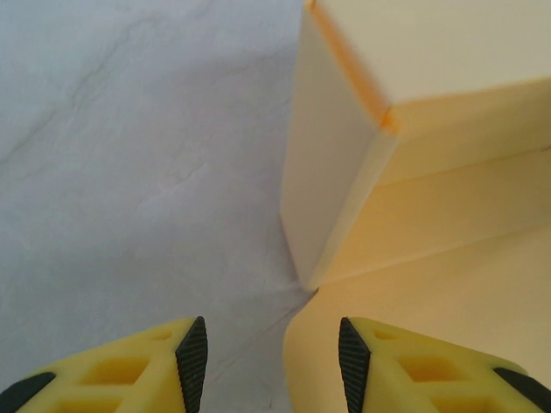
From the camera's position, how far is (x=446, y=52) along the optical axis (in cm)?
6.7

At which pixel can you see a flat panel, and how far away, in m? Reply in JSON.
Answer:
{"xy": [432, 284], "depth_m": 0.159}

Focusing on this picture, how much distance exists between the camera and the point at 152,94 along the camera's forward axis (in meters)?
0.180

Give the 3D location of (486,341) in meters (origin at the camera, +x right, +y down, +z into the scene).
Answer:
(0.094, 0.060, 0.153)

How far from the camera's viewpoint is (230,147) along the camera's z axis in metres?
0.174

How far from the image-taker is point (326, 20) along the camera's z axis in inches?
2.84

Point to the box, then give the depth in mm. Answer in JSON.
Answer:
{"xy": [331, 179], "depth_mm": 88}

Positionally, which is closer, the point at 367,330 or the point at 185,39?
the point at 367,330

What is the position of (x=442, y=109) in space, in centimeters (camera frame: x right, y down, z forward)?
(3.2, -1.9, 6.6)

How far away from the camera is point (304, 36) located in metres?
0.082

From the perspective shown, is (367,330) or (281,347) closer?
(367,330)

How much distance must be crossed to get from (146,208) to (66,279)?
45 mm

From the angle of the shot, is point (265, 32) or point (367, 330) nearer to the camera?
point (367, 330)

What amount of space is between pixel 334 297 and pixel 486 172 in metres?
0.107

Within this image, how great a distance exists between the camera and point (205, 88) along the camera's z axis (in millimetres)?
184

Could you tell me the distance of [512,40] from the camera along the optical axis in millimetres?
71

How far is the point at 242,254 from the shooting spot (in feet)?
0.514

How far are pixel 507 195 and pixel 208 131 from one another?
15.8 centimetres

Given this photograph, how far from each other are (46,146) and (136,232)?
0.213ft
